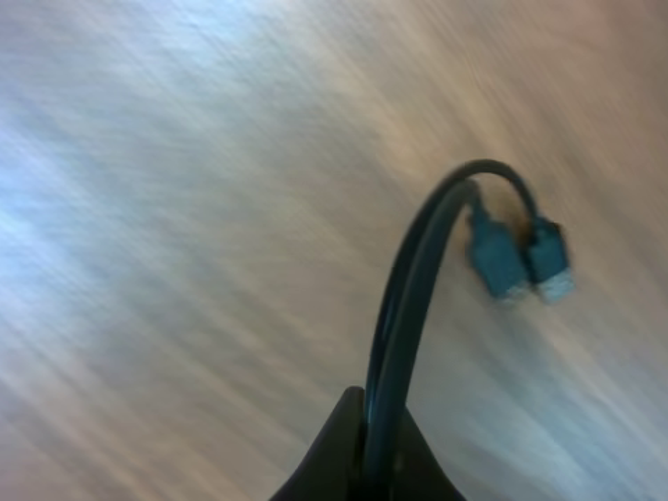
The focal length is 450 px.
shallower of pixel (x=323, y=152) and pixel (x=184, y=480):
pixel (x=323, y=152)
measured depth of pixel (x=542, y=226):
5.8 inches
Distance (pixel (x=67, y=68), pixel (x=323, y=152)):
3.2 inches
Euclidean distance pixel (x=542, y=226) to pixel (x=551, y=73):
2.0 inches
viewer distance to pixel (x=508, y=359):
6.4 inches
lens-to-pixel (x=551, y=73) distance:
5.6 inches
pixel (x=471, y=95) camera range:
5.7 inches
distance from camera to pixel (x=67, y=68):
5.6 inches
